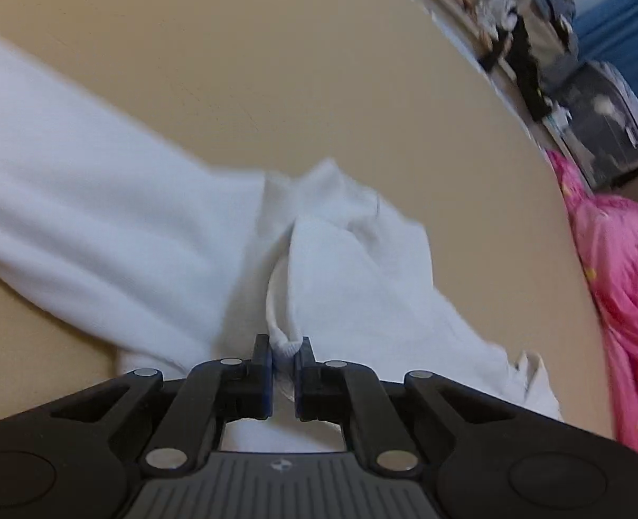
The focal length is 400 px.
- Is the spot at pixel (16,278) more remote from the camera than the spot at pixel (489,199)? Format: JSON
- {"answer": false}
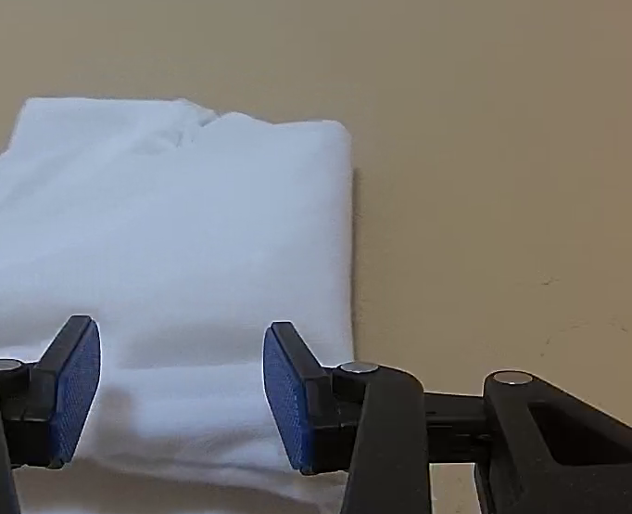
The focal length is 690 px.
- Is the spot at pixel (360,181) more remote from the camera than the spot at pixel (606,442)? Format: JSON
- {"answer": true}
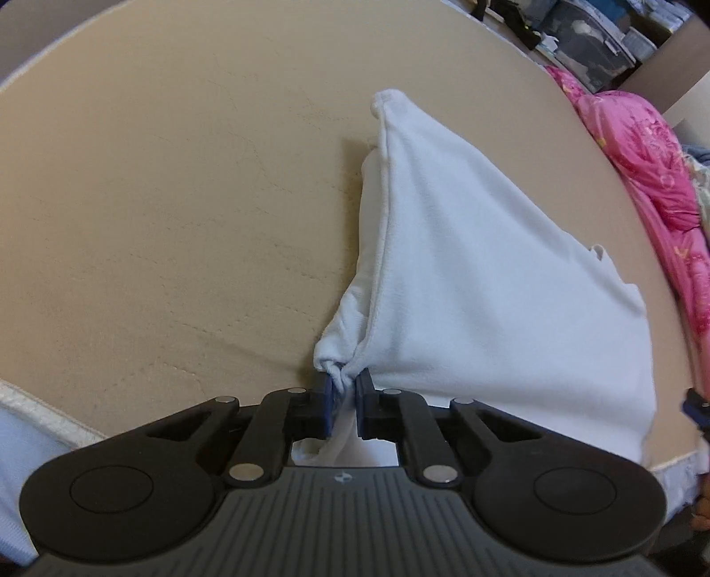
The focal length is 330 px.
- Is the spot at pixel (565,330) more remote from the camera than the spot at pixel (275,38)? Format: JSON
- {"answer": false}
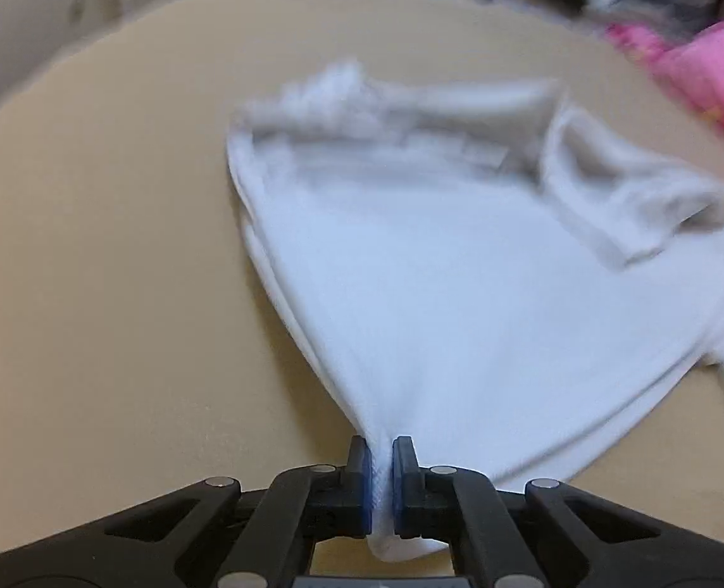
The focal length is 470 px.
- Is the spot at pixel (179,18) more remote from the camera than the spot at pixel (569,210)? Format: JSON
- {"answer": true}
